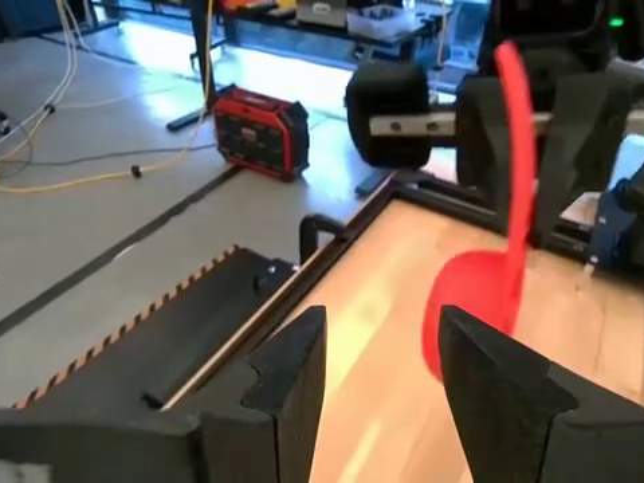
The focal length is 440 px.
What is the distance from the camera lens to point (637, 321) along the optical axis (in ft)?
1.721

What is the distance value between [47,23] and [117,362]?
3.876 meters

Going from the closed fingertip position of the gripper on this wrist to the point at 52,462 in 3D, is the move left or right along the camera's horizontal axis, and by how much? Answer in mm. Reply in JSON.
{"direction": "left", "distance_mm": 38}

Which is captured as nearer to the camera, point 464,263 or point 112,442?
point 112,442

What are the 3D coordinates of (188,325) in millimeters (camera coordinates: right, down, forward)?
(-472, 298, 1554)

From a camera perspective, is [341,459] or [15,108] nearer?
[341,459]

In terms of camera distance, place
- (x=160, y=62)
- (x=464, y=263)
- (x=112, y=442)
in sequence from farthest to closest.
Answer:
1. (x=160, y=62)
2. (x=464, y=263)
3. (x=112, y=442)

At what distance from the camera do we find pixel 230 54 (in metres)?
3.835

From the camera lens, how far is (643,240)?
0.548m

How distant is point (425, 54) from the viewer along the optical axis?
7.358 feet

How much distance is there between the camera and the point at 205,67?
268.5 cm

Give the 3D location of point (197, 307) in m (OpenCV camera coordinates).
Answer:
(-0.458, 0.246, 1.623)

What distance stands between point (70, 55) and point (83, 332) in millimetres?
3253

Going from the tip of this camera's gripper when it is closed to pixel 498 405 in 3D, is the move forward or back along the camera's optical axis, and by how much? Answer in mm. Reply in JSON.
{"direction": "back", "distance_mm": 37}

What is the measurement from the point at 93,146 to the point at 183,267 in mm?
1288

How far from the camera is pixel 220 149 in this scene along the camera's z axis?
2.504 m

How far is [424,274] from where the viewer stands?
587mm

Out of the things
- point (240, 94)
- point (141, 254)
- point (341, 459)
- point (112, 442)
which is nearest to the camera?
point (112, 442)

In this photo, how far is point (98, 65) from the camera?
145.05 inches

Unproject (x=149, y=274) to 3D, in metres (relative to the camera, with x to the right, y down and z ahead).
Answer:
(-0.706, 0.135, 1.808)

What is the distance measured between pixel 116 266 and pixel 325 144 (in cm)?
144.3

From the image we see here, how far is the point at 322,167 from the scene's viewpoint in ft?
8.222

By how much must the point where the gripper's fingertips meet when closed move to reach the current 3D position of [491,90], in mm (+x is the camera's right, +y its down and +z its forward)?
(63, -90, 88)

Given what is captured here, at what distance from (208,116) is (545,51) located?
3.044m

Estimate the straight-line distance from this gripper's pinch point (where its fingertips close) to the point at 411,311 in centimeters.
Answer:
44.3

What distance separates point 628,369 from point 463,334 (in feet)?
1.691

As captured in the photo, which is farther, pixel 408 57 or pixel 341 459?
pixel 408 57
